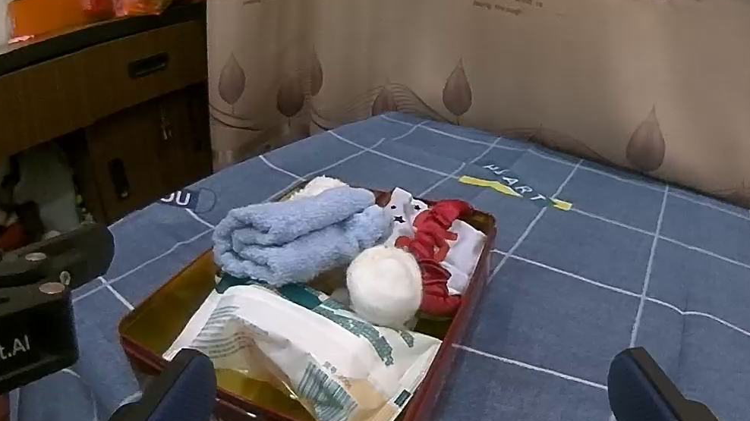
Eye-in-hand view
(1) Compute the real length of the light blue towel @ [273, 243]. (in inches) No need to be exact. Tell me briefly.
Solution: Looks like 5 inches.
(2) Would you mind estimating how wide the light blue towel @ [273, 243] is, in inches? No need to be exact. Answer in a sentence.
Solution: It measures about 2 inches.
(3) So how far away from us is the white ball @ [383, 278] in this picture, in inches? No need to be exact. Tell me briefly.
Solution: Maybe 10 inches.
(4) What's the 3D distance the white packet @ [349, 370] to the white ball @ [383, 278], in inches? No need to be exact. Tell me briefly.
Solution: Estimated: 2 inches.
